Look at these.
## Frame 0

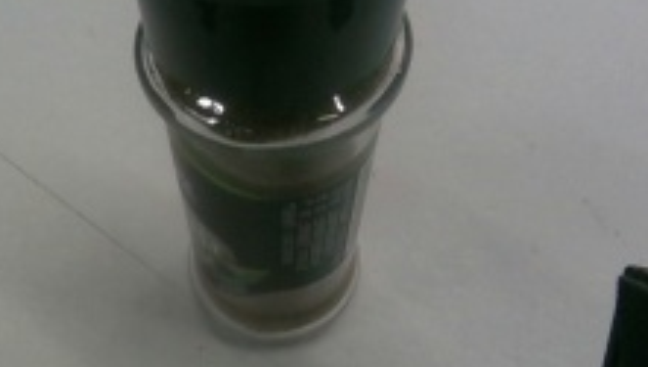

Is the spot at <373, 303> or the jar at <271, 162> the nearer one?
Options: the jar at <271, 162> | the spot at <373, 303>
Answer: the jar at <271, 162>
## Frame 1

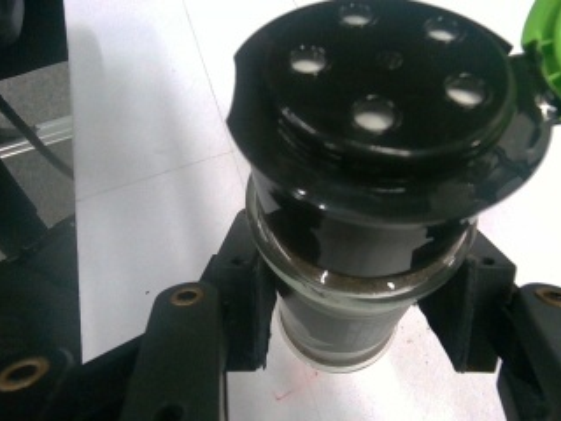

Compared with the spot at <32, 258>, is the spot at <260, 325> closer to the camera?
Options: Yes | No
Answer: Yes
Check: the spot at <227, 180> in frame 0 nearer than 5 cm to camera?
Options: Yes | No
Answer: No
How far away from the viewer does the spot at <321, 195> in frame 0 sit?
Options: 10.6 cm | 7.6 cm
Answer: 10.6 cm
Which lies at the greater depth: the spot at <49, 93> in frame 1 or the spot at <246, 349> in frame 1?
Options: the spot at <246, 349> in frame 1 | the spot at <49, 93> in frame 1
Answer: the spot at <49, 93> in frame 1
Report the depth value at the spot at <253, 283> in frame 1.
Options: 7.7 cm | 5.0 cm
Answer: 7.7 cm
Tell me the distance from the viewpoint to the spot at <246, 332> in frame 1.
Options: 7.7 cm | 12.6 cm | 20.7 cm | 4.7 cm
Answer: 7.7 cm
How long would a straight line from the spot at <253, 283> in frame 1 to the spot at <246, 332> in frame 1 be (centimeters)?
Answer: 1.0 cm
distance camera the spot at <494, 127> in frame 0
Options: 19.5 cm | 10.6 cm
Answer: 19.5 cm
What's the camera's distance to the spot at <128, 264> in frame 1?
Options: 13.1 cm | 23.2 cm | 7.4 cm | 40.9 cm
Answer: 23.2 cm
